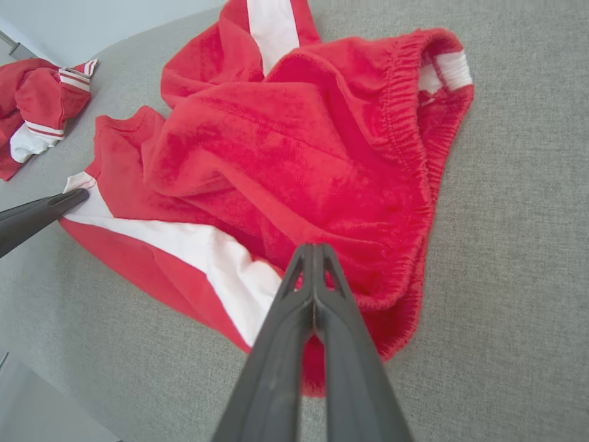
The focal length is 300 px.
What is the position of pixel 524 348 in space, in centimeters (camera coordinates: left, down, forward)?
(-9.1, 5.1, 10.9)

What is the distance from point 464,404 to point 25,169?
1.768 ft

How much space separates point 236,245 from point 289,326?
0.088 metres

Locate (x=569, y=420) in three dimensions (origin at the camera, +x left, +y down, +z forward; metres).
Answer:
(-0.100, 0.073, 0.097)

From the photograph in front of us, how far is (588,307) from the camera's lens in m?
0.103

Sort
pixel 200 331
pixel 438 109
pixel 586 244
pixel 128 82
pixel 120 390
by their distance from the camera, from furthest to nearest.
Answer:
pixel 128 82
pixel 120 390
pixel 200 331
pixel 438 109
pixel 586 244

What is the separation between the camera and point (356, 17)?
0.231 meters

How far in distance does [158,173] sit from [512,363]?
198 mm

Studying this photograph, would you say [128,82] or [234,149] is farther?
[128,82]

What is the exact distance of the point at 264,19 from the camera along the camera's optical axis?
229 millimetres

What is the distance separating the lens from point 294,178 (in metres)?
0.151

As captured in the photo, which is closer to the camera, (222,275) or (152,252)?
(222,275)

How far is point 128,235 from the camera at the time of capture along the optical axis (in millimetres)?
214

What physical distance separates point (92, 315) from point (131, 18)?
672mm

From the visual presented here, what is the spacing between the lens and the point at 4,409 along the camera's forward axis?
0.864 m

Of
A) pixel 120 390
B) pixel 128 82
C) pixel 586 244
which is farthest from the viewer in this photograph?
pixel 128 82

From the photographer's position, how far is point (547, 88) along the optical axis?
0.139 m

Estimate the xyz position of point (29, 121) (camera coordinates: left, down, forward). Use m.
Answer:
(0.310, -0.116, 0.368)

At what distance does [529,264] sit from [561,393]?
4.9cm

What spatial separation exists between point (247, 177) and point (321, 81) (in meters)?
0.062

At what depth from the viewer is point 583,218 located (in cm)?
11.3

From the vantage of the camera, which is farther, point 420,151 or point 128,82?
point 128,82

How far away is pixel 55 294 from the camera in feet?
0.915
